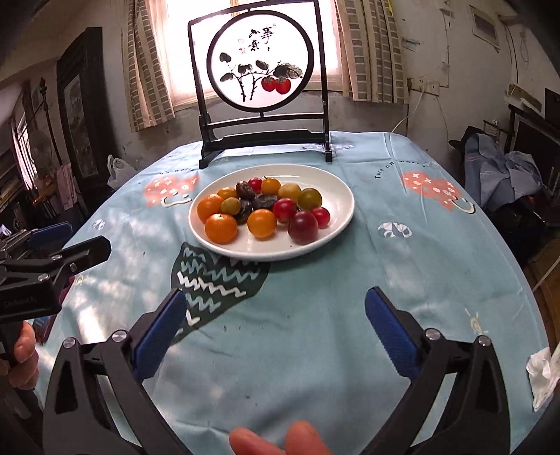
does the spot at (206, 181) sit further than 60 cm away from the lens no
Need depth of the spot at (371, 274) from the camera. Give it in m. 0.230 m
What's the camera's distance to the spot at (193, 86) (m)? 1.040 m
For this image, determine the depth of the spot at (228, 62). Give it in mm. 448 mm
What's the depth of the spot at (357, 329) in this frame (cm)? 18.2 cm
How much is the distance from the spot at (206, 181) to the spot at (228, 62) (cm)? 34.5 cm
